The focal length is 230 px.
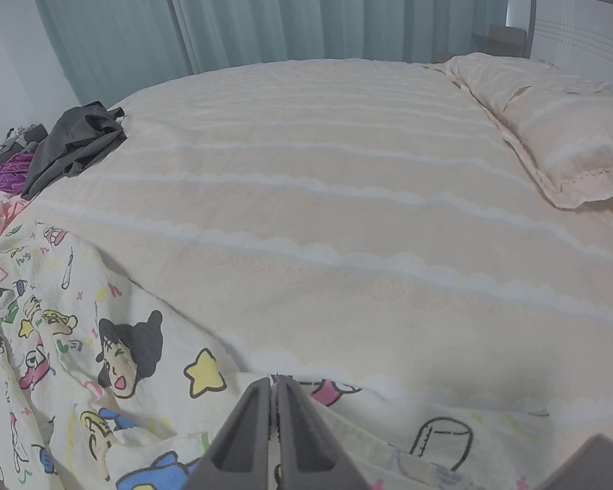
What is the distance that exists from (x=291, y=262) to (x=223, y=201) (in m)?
0.096

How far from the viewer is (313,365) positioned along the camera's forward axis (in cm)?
11.2

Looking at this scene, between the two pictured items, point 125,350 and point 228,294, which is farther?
point 228,294

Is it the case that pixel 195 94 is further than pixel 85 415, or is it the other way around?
pixel 195 94

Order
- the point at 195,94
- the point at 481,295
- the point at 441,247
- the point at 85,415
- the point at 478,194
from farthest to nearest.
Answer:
the point at 195,94 → the point at 478,194 → the point at 441,247 → the point at 481,295 → the point at 85,415

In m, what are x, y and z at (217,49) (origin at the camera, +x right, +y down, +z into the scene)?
(-0.486, -1.199, 1.109)

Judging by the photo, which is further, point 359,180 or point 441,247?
point 359,180

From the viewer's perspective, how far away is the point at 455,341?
0.382ft

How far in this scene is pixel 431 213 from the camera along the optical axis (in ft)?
0.597

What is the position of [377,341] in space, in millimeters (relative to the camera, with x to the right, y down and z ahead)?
(39, 51, 120)

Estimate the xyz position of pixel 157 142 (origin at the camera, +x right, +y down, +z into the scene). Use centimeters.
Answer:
(-25.0, -18.3, 33.4)

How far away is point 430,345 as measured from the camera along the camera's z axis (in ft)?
0.381

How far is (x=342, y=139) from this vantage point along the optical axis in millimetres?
273

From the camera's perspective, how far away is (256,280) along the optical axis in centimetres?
14.7

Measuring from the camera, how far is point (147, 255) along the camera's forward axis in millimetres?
166

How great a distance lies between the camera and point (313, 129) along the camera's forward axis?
0.975 ft

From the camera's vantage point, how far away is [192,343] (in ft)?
0.340

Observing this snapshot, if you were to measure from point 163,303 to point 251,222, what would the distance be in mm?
91

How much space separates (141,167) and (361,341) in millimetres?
349

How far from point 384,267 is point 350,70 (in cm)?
70.6

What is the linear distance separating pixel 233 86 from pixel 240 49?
0.883 meters

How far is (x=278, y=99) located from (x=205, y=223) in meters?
0.351

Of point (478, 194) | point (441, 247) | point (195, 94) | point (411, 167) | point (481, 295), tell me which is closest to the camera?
point (481, 295)
